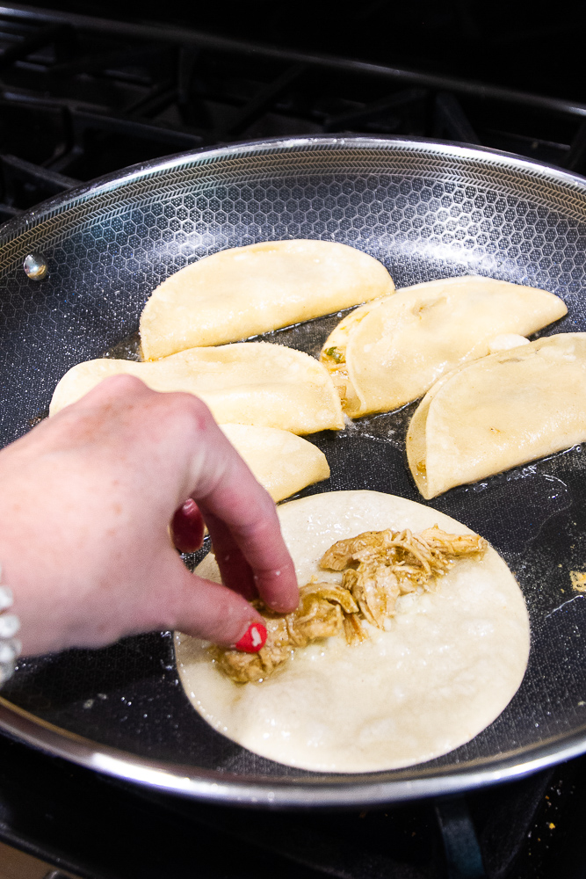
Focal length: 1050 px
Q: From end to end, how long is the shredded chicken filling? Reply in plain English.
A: It's 12 cm long.
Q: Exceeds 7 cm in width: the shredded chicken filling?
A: no
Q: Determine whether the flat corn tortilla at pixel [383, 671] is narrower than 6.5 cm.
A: no
